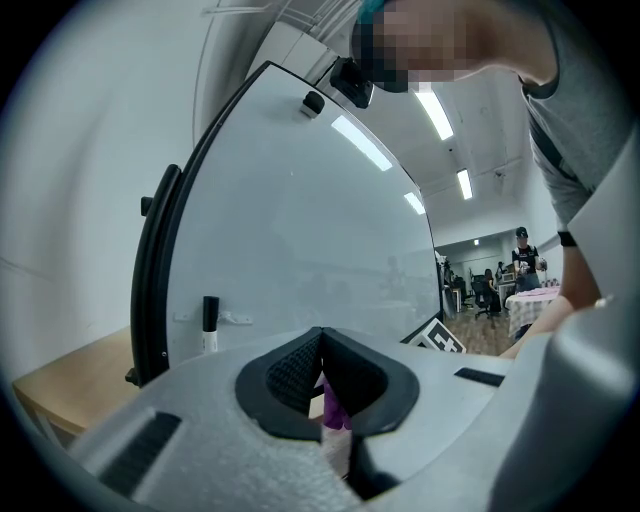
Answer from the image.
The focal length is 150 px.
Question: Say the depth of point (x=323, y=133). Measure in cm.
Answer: It's about 34.9 cm away.

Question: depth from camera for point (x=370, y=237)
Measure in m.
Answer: The depth is 0.383 m.

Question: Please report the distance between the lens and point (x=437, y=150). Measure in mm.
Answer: Close to 2111 mm.

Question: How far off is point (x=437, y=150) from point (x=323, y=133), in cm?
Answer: Roughly 330.7 cm.

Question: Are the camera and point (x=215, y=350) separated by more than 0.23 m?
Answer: no

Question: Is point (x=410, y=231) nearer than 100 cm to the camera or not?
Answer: yes

